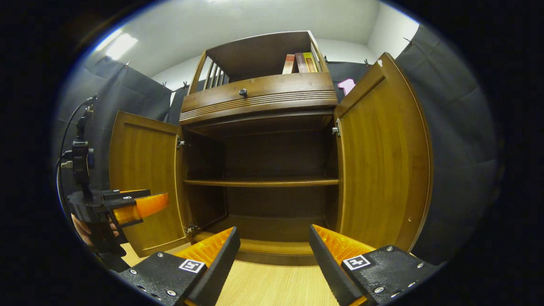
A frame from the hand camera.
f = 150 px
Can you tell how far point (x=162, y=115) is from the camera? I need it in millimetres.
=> 1186mm
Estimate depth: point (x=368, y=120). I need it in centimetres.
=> 24.1cm
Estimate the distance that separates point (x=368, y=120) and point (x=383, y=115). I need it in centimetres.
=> 5.4cm
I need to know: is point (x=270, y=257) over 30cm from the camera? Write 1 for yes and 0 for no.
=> 1
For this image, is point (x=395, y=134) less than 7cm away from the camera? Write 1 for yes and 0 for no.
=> 0
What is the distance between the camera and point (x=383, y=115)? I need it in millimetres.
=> 188mm
